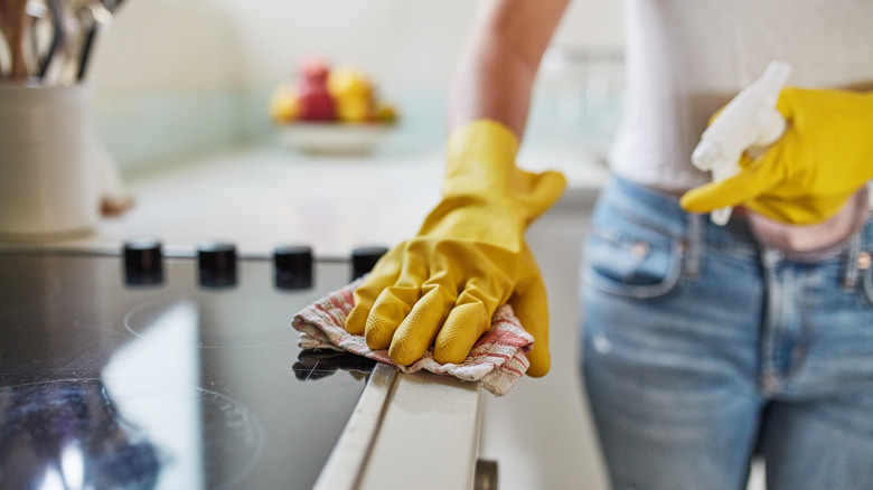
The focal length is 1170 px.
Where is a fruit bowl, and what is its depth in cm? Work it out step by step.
Position in the image: (332, 138)
Endpoints: (278, 137), (386, 135)
Size in the image = √((386 - 278)² + (137 - 135)²) = 108 px
Actual size ≈ 22.3 cm
Distance = focal length · actual size / size in the image = 1170 · 22.3 / 108 = 241.6 cm
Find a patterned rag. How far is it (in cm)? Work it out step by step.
Position in the image: (478, 365)
Endpoints: (292, 322), (529, 363)
Size in the image = √((529 - 292)² + (363 - 322)²) = 241 px
Actual size ≈ 19.6 cm
Distance = focal length · actual size / size in the image = 1170 · 19.6 / 241 = 95.2 cm
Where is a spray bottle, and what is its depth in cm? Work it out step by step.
Position in the image: (742, 129)
Endpoints: (711, 217), (784, 62)
Size in the image = √((784 - 711)² + (217 - 62)²) = 171 px
Actual size ≈ 16.1 cm
Distance = focal length · actual size / size in the image = 1170 · 16.1 / 171 = 110.2 cm
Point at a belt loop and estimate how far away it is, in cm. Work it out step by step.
Position in the image: (694, 244)
Endpoints: (691, 276), (697, 215)
Size in the image = √((697 - 691)² + (276 - 215)²) = 61 px
Actual size ≈ 7.0 cm
Distance = focal length · actual size / size in the image = 1170 · 7.0 / 61 = 134.3 cm
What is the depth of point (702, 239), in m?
1.329
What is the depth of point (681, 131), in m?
1.327
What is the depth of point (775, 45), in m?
1.282
